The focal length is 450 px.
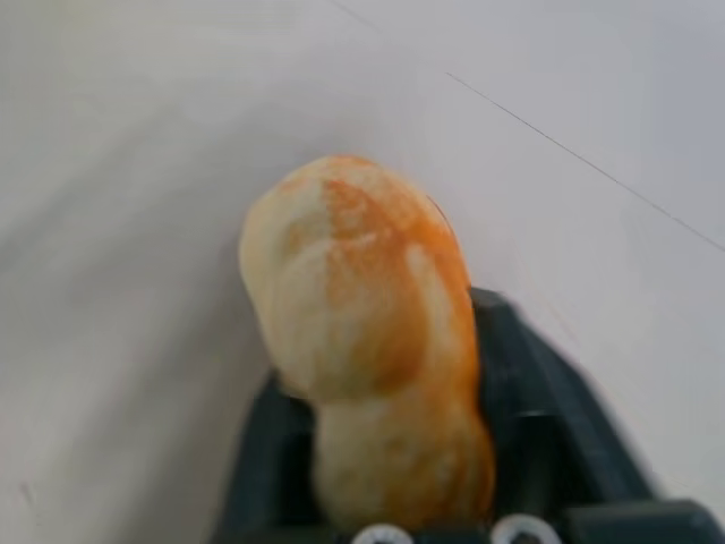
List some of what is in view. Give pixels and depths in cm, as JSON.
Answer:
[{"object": "orange snack", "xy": [359, 329], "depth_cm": 6.0}]

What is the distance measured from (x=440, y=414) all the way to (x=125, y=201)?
0.328 ft

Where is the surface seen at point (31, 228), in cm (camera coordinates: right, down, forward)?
(-7.9, -1.0, 10.9)

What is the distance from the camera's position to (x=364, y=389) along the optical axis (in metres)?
0.06

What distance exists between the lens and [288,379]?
65 millimetres

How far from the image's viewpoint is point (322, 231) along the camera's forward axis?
0.07 m

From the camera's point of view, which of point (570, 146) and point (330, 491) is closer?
point (330, 491)

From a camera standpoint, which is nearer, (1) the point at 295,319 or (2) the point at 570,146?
(1) the point at 295,319

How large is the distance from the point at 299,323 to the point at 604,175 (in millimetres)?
171

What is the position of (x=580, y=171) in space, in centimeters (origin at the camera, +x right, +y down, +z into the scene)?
(9.1, -3.9, 18.1)

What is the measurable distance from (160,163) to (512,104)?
0.14 m

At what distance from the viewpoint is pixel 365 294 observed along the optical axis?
0.202 ft

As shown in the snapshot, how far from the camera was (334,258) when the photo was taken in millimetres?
63

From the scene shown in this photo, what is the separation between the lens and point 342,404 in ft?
0.20

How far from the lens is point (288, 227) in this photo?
6.9 cm

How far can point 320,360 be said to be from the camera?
6.1 centimetres

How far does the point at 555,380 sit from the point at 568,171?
0.14 m
